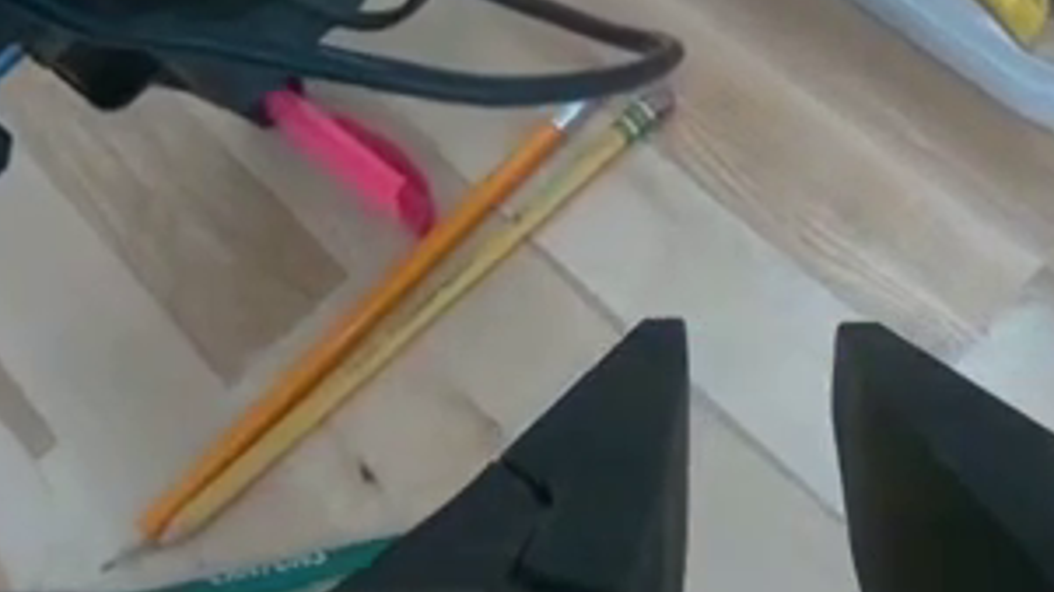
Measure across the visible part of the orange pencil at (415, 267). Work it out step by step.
Actual span ~ 17.3 cm
Edge pixels: (141, 537), (581, 105)
Span in the image = sqrt((581 - 141)**2 + (537 - 105)**2) = 617 px
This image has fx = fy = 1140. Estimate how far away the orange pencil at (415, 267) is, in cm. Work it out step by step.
Distance = focal length * actual span / span in the image = 1140 * 17.3 / 617 = 32.0 cm
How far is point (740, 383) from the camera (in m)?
0.304
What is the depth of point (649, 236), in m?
0.328
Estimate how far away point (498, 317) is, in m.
0.322
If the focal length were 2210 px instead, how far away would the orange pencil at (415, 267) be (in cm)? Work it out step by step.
Distance = focal length * actual span / span in the image = 2210 * 17.3 / 617 = 62.0 cm
